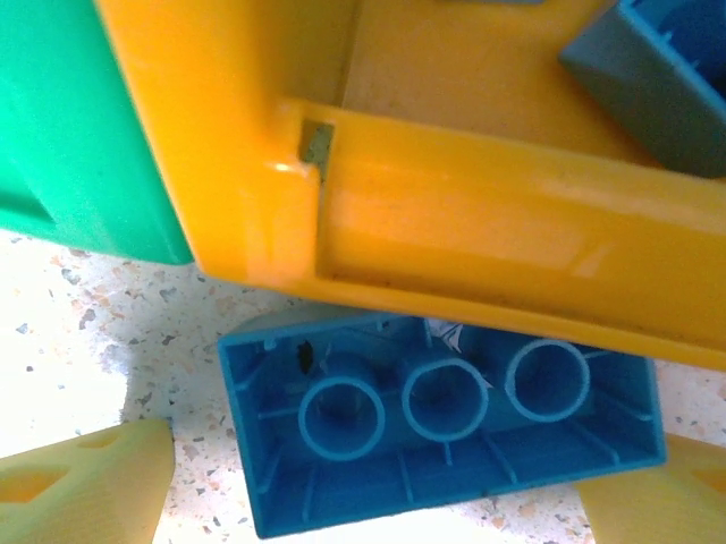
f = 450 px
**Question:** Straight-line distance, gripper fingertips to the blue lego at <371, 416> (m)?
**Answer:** Estimated at 0.02 m.

